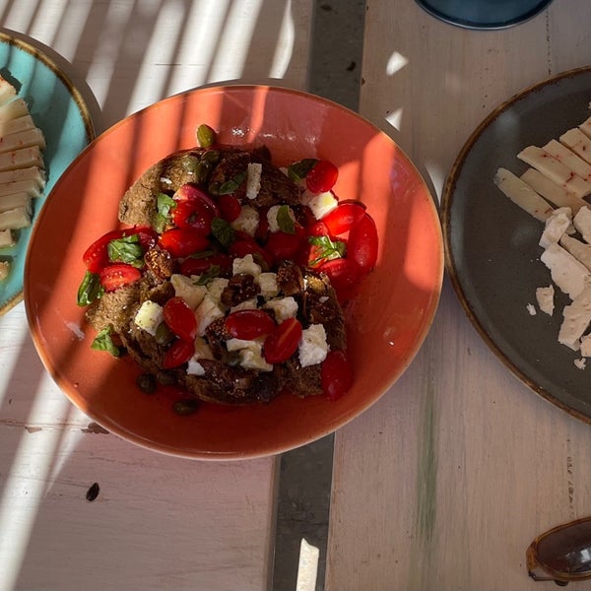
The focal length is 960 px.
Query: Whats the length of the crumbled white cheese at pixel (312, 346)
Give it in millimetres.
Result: 25mm.
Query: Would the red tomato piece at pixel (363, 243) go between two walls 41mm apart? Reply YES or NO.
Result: YES.
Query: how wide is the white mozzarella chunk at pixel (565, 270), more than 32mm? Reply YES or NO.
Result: NO.
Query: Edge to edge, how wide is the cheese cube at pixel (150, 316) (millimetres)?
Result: 17mm.
